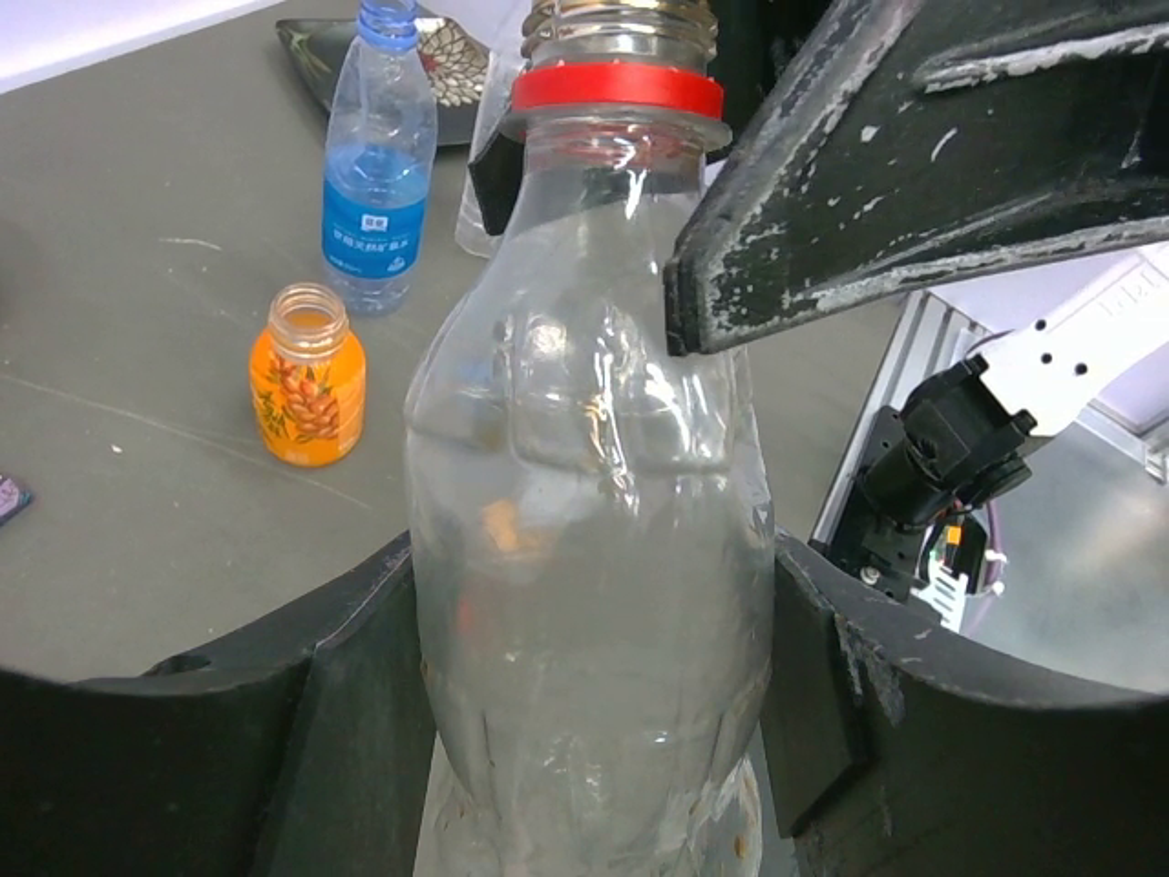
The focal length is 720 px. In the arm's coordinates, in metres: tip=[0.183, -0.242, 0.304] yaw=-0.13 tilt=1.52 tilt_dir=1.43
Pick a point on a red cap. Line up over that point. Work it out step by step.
Red cap: at (618, 81)
Going straight down, the gripper lands at: (598, 531)
Error right in the picture ~ -0.023 m (as if seen from straight overhead; perspective puts the point's pixel right of the landing spot)
Error up in the picture ~ 0.012 m
Picture right, in the arm's axes = (cos(yaw), sin(yaw)) = (cos(-0.13), sin(-0.13)) = (0.992, -0.130)
Picture up, in the arm's axes = (-sin(yaw), cos(yaw)) = (0.130, 0.992)
Move = error right * picture right + error up * picture up = -0.023 * (0.992, -0.130) + 0.012 * (0.130, 0.992) = (-0.021, 0.015) m
Goal = tip + move = (0.183, -0.242) + (-0.021, 0.015) = (0.162, -0.227) m
Distance to move = sqrt((-0.021)**2 + 0.015**2) = 0.026 m
Lined up to begin with (within 0.02 m)? 0.026 >= 0.02, so no
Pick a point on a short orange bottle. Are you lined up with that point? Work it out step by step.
Short orange bottle: at (305, 357)
Going straight down, the gripper lands at: (598, 531)
Error right in the picture ~ -0.111 m
Error up in the picture ~ 0.187 m
Picture right, in the arm's axes = (cos(yaw), sin(yaw)) = (cos(-0.13), sin(-0.13)) = (0.992, -0.130)
Picture up, in the arm's axes = (-sin(yaw), cos(yaw)) = (0.130, 0.992)
Move = error right * picture right + error up * picture up = -0.111 * (0.992, -0.130) + 0.187 * (0.130, 0.992) = (-0.086, 0.200) m
Goal = tip + move = (0.183, -0.242) + (-0.086, 0.200) = (0.097, -0.042) m
Distance to move = sqrt((-0.086)**2 + 0.200**2) = 0.218 m
Lined up (within 0.02 m)? 0.218 >= 0.02, so no
